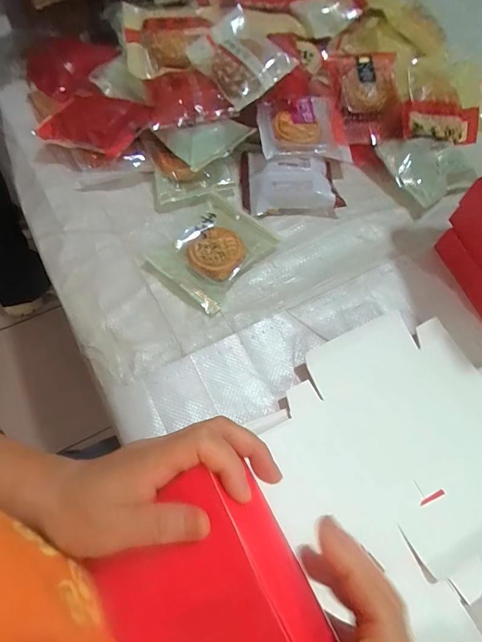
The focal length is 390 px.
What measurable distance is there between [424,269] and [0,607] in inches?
19.59

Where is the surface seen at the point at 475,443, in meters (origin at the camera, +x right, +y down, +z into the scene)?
(0.236, 0.124, 0.396)

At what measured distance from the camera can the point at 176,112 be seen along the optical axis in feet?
1.64

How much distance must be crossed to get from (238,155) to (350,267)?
0.23 metres

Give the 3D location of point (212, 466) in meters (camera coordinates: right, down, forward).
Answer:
(-0.017, 0.086, 0.231)

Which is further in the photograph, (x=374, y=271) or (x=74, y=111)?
(x=74, y=111)

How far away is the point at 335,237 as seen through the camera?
498 mm

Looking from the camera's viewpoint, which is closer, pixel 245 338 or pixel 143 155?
pixel 245 338

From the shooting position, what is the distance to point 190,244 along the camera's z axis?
46.8 centimetres

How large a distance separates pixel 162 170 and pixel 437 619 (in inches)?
22.85

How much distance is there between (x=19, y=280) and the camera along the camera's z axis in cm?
117.8

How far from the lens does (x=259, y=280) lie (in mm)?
483

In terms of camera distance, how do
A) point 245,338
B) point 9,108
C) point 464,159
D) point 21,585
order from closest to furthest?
point 21,585 → point 245,338 → point 464,159 → point 9,108

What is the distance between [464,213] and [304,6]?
36.1 cm

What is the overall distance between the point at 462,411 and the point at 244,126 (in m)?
0.43

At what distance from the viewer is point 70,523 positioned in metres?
0.23

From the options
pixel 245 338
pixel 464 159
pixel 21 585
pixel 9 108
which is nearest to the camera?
pixel 21 585

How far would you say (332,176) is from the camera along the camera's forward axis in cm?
54.8

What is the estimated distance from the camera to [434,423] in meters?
0.40

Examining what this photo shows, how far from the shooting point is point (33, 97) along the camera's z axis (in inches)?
22.98

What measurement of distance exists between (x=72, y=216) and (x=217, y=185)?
0.646ft

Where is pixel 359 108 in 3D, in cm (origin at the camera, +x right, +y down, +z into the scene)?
(15.9, -28.5, 52.7)

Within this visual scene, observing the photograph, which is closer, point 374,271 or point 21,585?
point 21,585
